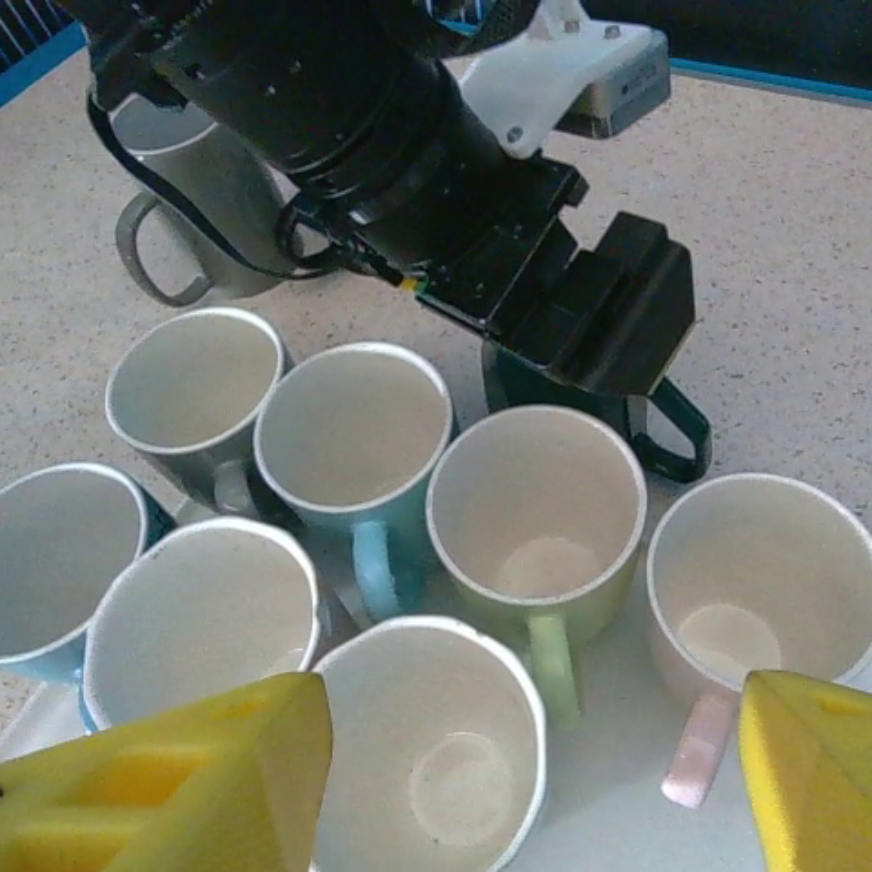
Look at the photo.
<question>Suppose you stand behind the camera facing the same way. Which shoulder, left or right, is the handle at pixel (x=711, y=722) closer to?</question>
<answer>Right.</answer>
<question>Which side of the handle, left or right in the image, would need padding to protect it from a sideways knock against the dark green mug at pixel (x=513, y=382)?</question>
<answer>Left.</answer>
